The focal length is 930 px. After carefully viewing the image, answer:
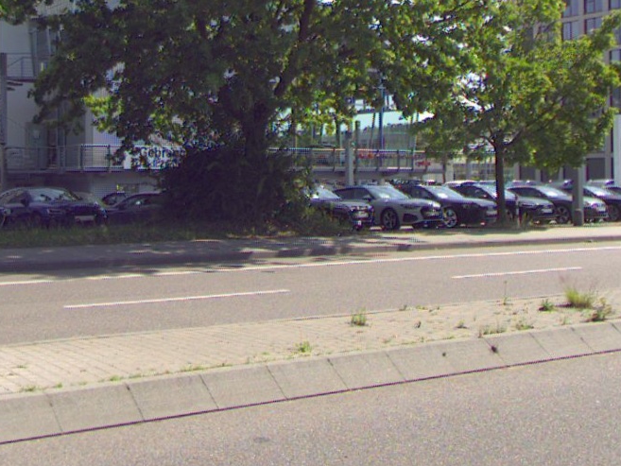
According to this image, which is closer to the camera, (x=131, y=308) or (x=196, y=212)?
(x=131, y=308)

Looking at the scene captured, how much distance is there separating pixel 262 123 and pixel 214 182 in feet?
10.00

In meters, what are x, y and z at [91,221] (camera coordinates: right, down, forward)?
(-4.76, -0.20, 19.91)

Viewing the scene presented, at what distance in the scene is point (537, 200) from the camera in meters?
33.1

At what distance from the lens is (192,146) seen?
23688 millimetres

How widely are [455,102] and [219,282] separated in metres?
13.5

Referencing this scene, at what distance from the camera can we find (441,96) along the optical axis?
26.1m

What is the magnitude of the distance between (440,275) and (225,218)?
990 cm

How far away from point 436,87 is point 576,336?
1857 cm

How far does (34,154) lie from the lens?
41.6m

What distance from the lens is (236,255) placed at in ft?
55.1

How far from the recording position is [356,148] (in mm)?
49112

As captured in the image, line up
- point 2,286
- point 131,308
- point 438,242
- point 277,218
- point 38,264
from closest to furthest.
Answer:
point 131,308, point 2,286, point 38,264, point 438,242, point 277,218

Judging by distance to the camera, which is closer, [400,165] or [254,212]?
[254,212]

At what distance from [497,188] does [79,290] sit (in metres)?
20.6

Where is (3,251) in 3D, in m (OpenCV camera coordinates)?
(-5.27, 0.36, 15.48)

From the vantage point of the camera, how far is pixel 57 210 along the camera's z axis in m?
22.4

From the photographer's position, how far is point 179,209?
24344mm

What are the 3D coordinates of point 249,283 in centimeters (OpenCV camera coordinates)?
(-79, 60, 1182)

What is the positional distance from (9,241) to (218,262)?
4.53 meters

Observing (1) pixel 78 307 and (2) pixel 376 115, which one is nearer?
(1) pixel 78 307

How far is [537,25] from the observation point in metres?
28.9

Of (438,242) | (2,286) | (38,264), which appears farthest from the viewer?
(438,242)
